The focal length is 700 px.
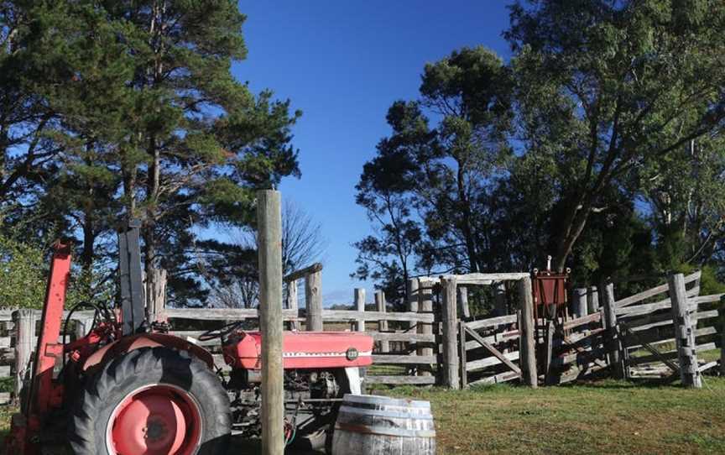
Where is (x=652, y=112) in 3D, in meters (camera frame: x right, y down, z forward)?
(8.90, -3.52, 21.45)

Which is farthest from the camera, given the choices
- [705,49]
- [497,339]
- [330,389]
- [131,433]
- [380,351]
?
[705,49]

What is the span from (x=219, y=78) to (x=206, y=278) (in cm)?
705

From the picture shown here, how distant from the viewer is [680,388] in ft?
37.5

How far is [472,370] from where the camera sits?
12422 millimetres

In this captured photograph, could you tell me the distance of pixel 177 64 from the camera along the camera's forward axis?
20.7 meters

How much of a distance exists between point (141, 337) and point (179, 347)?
12.3 inches

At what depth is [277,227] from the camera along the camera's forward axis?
195 inches

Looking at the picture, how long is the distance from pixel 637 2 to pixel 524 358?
1352cm

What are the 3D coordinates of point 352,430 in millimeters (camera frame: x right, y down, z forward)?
(-80, 1545, 5328)

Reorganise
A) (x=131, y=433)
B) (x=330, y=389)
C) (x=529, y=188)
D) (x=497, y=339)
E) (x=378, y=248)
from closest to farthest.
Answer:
(x=131, y=433)
(x=330, y=389)
(x=497, y=339)
(x=529, y=188)
(x=378, y=248)

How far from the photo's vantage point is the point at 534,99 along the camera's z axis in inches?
926

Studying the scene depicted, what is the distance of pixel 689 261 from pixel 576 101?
10.3 metres

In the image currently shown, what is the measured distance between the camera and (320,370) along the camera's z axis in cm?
625

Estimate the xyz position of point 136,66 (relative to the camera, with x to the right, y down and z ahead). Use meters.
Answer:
(-6.26, -4.45, 19.36)

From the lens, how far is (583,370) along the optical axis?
13.2m

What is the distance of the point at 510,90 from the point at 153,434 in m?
22.0

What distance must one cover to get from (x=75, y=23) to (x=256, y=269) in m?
9.90

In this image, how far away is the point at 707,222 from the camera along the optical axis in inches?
1233

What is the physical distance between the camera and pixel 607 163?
22750mm

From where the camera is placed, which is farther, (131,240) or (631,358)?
(631,358)

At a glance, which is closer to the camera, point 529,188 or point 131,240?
point 131,240

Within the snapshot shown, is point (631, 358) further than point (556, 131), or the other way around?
point (556, 131)
